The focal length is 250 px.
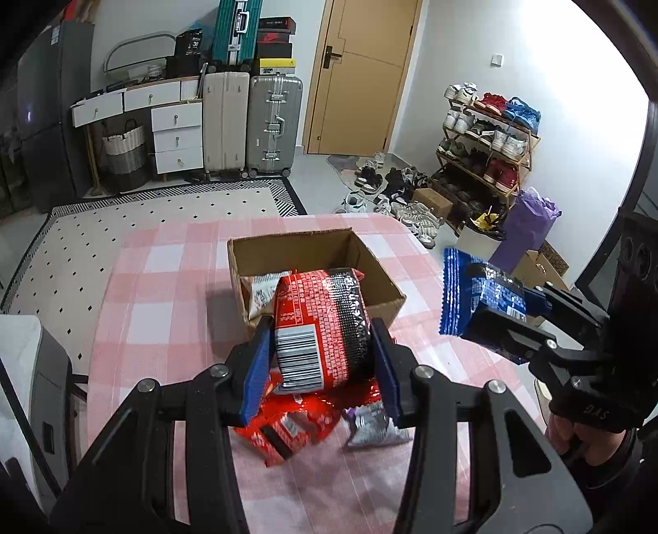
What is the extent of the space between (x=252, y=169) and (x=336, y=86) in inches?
45.65

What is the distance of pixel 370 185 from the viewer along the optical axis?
1.877 metres

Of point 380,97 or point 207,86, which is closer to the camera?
point 207,86

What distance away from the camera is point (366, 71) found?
1948 mm

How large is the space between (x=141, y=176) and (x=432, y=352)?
2012mm

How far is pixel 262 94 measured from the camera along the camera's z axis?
4.608 feet

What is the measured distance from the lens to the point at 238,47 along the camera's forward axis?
1146 millimetres

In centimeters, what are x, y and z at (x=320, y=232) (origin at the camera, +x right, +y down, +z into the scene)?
(-0.5, -4.5, 44.4)

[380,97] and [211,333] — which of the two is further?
[380,97]

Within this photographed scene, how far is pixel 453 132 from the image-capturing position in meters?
1.534

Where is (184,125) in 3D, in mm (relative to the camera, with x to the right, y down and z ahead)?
(-920, -883, 1352)

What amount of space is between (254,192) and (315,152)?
1047 millimetres

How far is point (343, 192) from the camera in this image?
5.998ft

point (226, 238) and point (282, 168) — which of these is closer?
point (226, 238)

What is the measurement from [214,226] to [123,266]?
0.833 ft

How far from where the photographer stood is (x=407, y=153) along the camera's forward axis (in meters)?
2.491

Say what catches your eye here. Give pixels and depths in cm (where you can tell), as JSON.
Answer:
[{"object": "patterned rug", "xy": [123, 230], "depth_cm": 117.5}, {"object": "grey appliance", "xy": [37, 390]}, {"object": "wooden door", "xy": [362, 78], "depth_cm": 199.3}, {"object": "white packet", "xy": [263, 288], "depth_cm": 40.4}, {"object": "pink checked tablecloth", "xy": [165, 296], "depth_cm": 41.9}, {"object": "shoe rack", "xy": [490, 136], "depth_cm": 125.8}]

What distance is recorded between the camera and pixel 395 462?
0.264 metres
